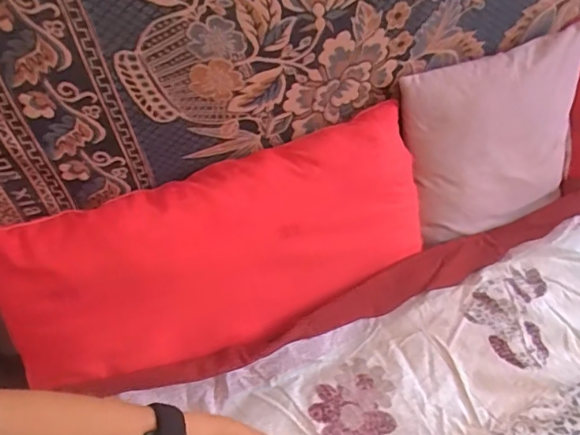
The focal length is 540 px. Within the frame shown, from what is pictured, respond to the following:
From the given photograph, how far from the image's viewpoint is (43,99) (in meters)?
0.669

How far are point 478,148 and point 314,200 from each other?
0.371 metres

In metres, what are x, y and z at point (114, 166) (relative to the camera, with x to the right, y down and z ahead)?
(-0.255, -0.074, 0.777)

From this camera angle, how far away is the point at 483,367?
3.028 feet

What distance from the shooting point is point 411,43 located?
3.036ft

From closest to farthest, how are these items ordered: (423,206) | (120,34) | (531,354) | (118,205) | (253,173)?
1. (120,34)
2. (118,205)
3. (253,173)
4. (531,354)
5. (423,206)

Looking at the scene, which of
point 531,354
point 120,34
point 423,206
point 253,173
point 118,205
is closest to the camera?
point 120,34

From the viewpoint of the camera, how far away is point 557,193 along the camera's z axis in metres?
1.240

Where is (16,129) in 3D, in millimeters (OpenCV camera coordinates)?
(-342, -110, 667)

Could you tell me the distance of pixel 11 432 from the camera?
1.087 ft

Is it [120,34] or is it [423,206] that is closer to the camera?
[120,34]

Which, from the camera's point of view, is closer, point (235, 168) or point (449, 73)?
point (235, 168)

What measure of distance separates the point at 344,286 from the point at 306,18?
0.461 metres

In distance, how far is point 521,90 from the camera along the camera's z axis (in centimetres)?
101.1

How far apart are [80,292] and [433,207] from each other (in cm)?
68.5

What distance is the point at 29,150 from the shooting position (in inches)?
27.29

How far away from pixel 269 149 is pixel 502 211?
0.572 metres

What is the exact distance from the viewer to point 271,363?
0.908 metres

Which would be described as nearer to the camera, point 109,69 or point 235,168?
point 109,69

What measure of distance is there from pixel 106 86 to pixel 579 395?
870 millimetres

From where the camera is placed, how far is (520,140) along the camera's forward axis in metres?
1.063

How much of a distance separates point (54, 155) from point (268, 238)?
32.2 centimetres

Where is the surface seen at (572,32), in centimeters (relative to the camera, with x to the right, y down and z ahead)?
(53.1, -34.7, 104.2)
